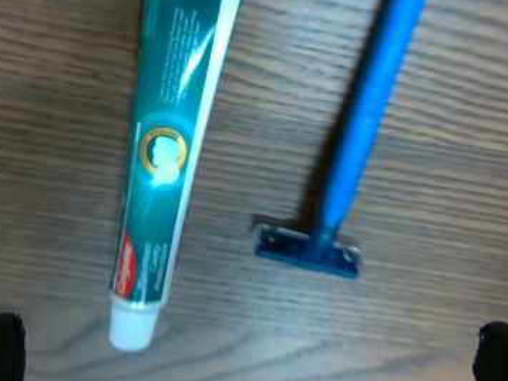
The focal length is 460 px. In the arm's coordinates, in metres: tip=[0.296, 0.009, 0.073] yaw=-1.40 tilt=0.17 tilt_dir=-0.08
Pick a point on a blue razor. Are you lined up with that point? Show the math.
Blue razor: pixel (313, 250)
Where the gripper would land: (241, 200)
Gap right in the image ≈ 0.025 m
Gap up in the image ≈ -0.013 m
Image right, in the arm's axes = (cos(yaw), sin(yaw)) = (cos(-1.40), sin(-1.40)) = (0.170, -0.985)
Image up, in the arm's axes = (-sin(yaw), cos(yaw)) = (0.985, 0.170)
Move = gap right × image right + gap up × image up = 0.025 × (0.170, -0.985) + (-0.013) × (0.985, 0.170) = (-0.009, -0.027) m
Goal = tip + move = (0.296, 0.009) + (-0.009, -0.027) = (0.287, -0.018) m
Distance to move = √((-0.009)² + (-0.027)²) = 0.028 m
Lined up (within 0.02 m)? 0.028 ≥ 0.02, so no
